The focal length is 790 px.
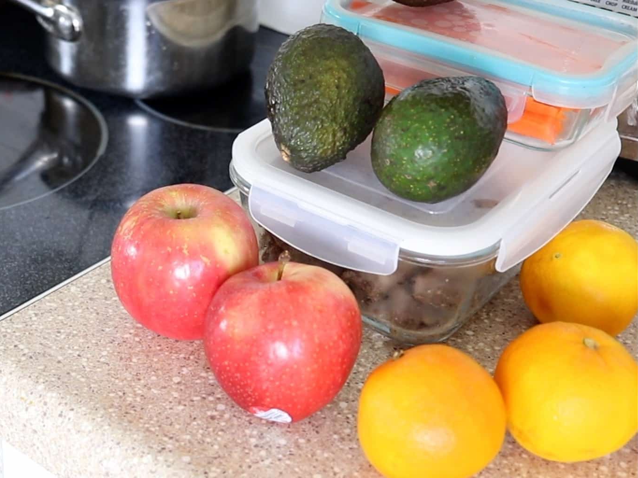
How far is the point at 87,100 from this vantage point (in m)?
1.02

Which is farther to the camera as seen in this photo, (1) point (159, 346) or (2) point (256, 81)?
(2) point (256, 81)

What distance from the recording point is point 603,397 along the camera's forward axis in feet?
1.52

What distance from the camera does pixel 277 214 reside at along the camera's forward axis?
56 cm

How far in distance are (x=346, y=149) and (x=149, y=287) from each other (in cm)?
16

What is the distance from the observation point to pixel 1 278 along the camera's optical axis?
675 millimetres

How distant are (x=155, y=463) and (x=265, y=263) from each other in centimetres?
17

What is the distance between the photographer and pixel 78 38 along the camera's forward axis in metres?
0.93

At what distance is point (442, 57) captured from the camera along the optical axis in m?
0.60

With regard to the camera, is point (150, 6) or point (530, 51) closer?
point (530, 51)

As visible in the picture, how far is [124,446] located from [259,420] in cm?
9

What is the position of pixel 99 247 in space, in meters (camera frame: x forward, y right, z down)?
(0.74, -0.21, 0.01)

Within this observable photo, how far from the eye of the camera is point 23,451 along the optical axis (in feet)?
1.77

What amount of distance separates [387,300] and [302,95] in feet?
0.51

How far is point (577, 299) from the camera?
0.57 meters

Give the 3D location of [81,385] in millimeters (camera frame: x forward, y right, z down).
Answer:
(519, -158, 98)

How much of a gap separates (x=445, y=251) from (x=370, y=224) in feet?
0.17

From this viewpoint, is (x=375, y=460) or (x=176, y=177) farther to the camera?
(x=176, y=177)

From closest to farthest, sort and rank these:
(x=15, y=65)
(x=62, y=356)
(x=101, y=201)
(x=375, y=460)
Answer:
(x=375, y=460), (x=62, y=356), (x=101, y=201), (x=15, y=65)

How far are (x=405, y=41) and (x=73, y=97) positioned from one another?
1.87 feet

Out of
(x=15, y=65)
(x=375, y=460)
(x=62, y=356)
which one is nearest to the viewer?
(x=375, y=460)

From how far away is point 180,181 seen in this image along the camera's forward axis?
865 mm

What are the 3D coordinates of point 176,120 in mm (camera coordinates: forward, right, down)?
(992, -180, -151)
